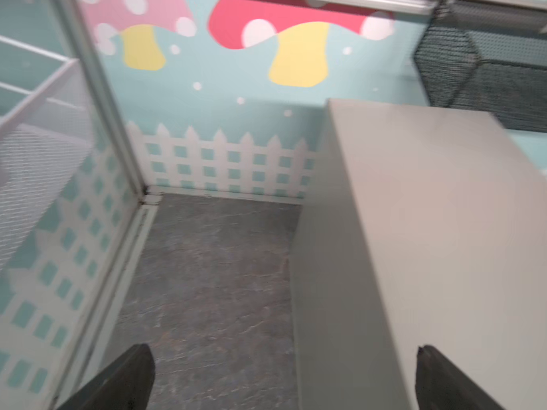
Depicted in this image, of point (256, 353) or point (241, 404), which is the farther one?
point (256, 353)

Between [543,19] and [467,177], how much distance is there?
34.1 cm

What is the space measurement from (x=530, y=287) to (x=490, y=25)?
40.0 centimetres

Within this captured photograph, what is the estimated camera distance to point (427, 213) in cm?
21.3

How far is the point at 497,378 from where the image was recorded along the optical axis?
0.143 metres

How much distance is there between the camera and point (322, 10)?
1.379 feet

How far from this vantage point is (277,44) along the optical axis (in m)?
0.458

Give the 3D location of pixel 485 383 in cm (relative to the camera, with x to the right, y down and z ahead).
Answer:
(11.6, 9.1, 14.1)

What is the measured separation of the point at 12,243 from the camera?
0.192m

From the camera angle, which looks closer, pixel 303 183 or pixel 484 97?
pixel 484 97

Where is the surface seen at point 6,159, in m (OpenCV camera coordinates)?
(-0.165, -0.026, 0.172)

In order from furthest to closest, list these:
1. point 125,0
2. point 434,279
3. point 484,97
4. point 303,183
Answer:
1. point 303,183
2. point 125,0
3. point 484,97
4. point 434,279

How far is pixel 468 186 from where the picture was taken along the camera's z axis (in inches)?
9.43

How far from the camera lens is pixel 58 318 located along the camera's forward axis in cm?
46.0

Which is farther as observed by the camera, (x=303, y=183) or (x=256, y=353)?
(x=303, y=183)

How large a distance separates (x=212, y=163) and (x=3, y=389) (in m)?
0.474

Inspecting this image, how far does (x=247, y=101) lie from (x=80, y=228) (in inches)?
15.02

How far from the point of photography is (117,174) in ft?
2.018

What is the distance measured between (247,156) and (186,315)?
0.336m

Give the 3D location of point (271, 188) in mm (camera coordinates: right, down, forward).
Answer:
(-3, -39, 693)

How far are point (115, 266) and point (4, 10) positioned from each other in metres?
0.408

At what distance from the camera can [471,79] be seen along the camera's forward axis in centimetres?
30.2

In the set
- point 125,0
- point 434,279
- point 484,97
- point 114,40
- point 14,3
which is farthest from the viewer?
point 114,40
